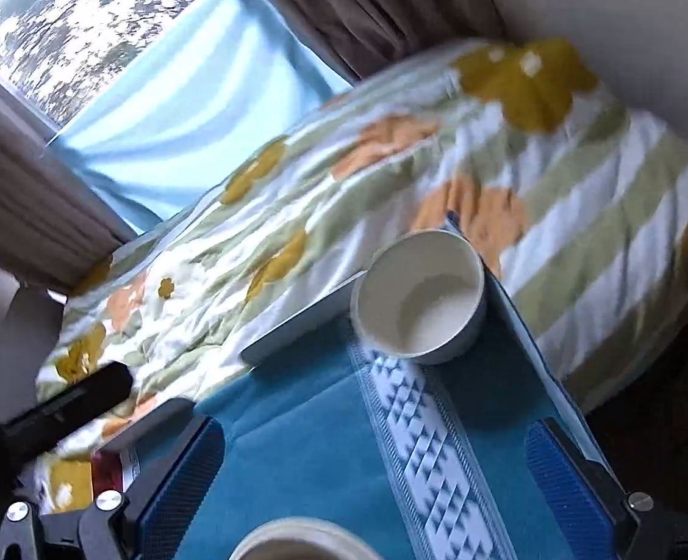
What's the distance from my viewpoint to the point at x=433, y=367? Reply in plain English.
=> The depth is 31.4 cm.
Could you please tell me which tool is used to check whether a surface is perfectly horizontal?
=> A spirit level.
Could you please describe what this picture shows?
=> A gripper is held over a teal cloth with pale round containers on it, next to a flowered and striped bedspread and a window with a light blue covering.
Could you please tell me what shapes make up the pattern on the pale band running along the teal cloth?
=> The band is patterned with small triangles.
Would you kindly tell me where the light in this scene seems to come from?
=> Daylight appears to come in through the window at the upper left.
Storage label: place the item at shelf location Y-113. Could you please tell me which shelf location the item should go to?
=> The item should go to shelf location Y-113.
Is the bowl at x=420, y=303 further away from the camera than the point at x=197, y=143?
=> No.
